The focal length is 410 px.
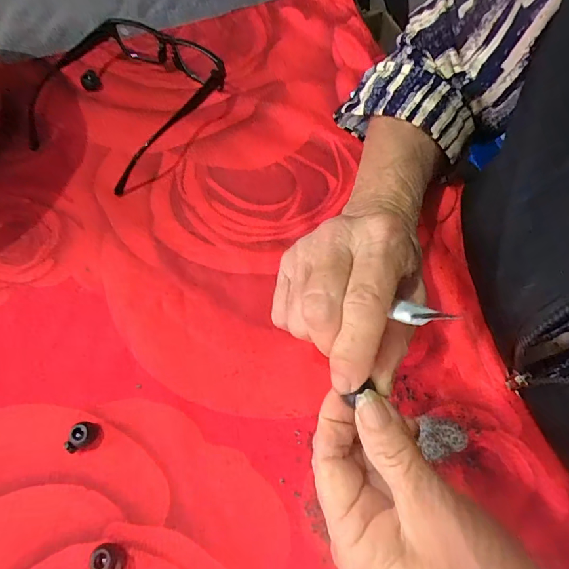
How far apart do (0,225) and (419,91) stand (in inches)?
13.21

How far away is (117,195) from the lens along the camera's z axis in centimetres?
33.6

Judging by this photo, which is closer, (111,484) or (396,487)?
(396,487)

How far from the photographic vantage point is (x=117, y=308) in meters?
0.296

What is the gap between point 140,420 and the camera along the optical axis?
0.862 feet

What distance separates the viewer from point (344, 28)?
395mm

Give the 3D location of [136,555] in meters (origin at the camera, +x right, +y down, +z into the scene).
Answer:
(-0.086, 0.157, 0.238)

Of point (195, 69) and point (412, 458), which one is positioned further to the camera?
point (195, 69)

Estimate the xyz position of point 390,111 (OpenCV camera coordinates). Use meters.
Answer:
(0.075, -0.123, 0.291)

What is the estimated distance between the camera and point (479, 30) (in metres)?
0.261

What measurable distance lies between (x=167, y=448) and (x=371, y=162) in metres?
0.232

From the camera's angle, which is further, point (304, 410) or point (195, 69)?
point (195, 69)

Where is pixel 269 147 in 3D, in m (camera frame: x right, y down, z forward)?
(-0.013, -0.116, 0.346)

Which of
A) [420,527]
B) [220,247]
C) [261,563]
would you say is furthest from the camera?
[220,247]

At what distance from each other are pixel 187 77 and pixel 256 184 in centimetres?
14.7

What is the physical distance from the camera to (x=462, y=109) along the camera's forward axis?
0.971 ft

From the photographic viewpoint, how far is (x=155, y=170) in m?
0.345

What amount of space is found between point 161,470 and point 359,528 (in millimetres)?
133

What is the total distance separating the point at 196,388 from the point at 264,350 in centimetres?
5.1

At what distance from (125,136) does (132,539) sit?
1.013 feet

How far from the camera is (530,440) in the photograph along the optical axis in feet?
0.798

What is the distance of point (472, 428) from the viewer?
0.837 feet

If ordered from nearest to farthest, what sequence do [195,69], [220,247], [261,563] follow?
[261,563], [220,247], [195,69]
